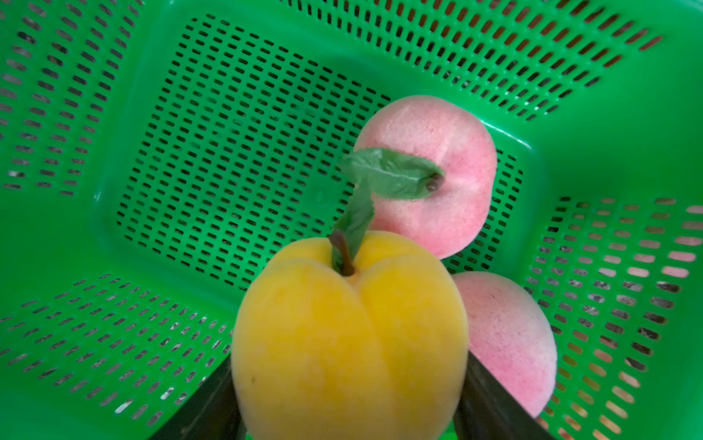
Estimate the sideways and vertical offset of the basket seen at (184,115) from the gripper's line of sight. 12.1 centimeters to the left and 7.0 centimeters up
Estimate the sideways and vertical offset of the stem seen at (435,182) from the gripper's line of sight. 3.7 centimeters to the right and 5.4 centimeters up
